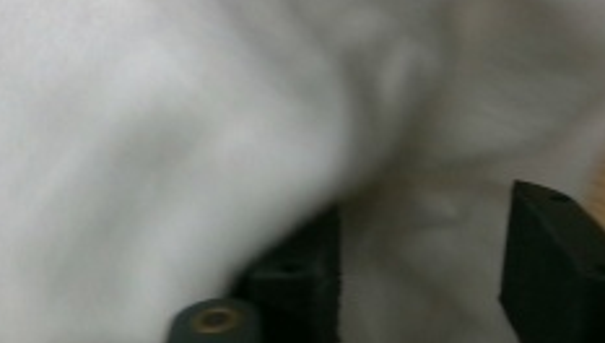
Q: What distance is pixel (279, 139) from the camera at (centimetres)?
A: Around 11.8 cm.
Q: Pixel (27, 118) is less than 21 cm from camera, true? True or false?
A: True.
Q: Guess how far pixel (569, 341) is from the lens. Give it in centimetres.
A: Around 7.0 cm.
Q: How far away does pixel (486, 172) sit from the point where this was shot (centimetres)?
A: Around 11.9 cm.
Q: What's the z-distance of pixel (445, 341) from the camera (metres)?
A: Around 0.093 m.
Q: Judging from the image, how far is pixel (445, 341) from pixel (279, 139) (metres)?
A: Around 0.052 m.
